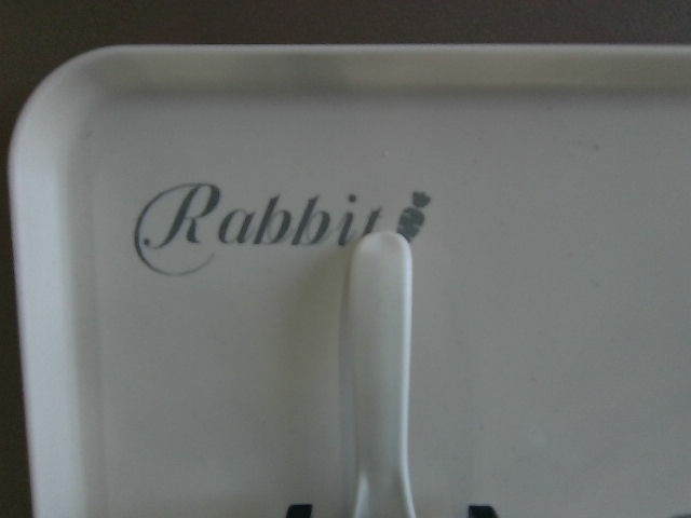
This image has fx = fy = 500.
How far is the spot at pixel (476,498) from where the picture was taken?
Somewhere near 6.2 in.
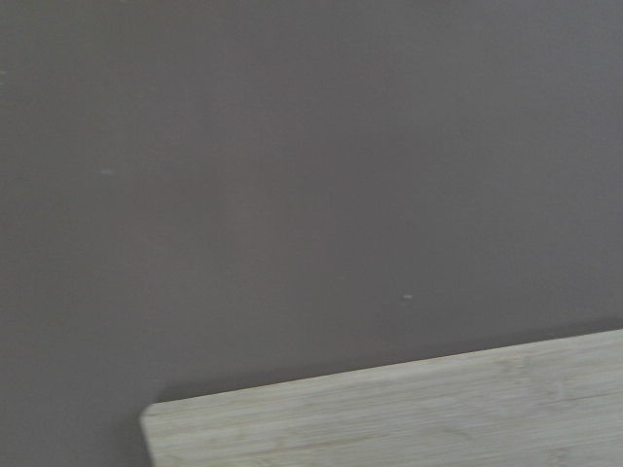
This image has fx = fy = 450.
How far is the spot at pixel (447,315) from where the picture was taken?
Somewhere near 12.5 in.
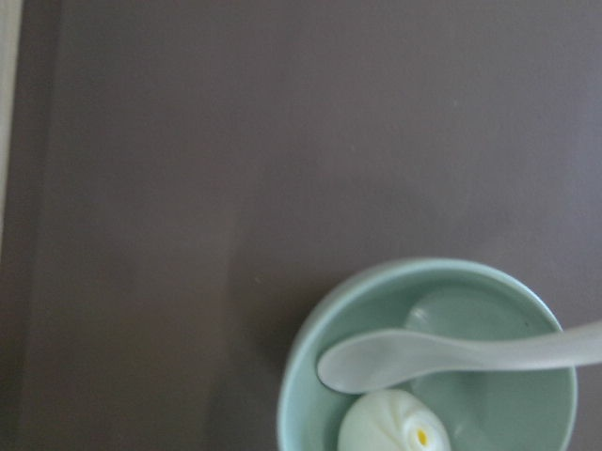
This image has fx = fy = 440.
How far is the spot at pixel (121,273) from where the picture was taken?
Somewhere near 8.4 in.
